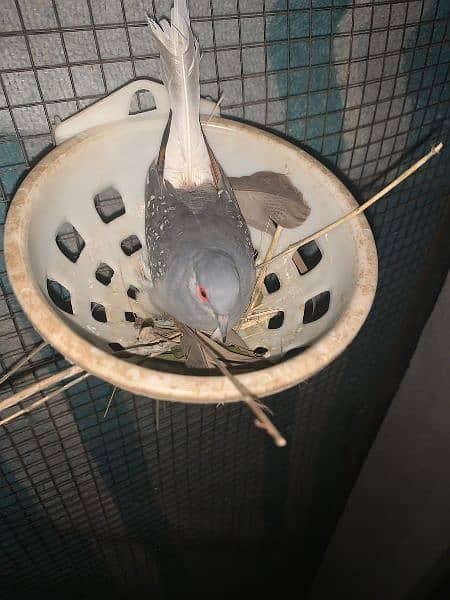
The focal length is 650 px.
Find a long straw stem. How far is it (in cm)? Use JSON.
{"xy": [359, 208], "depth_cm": 21.7}
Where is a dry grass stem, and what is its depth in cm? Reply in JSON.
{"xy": [261, 275], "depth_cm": 25.8}
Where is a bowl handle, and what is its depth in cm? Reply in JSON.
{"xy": [122, 109], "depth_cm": 23.4}
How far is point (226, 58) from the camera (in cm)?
25.7
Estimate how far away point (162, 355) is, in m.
0.243
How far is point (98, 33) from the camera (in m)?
0.234
